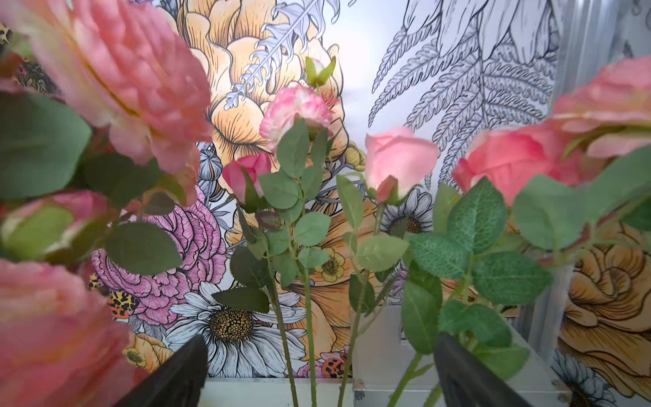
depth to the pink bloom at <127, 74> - 8.3 centimeters
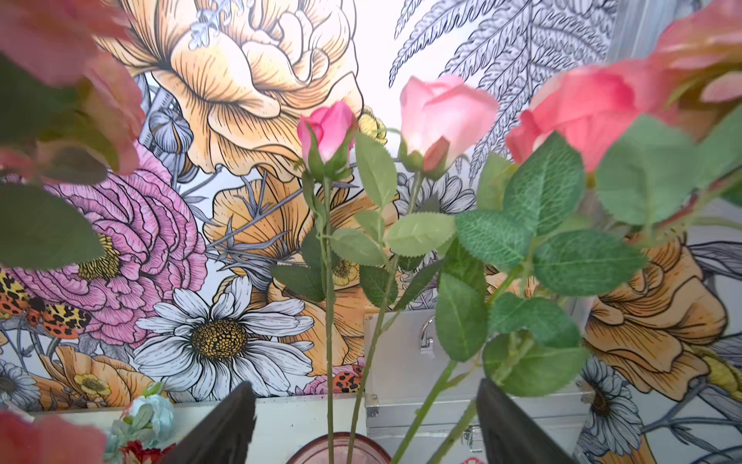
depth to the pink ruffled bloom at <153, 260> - 39.6 centimeters
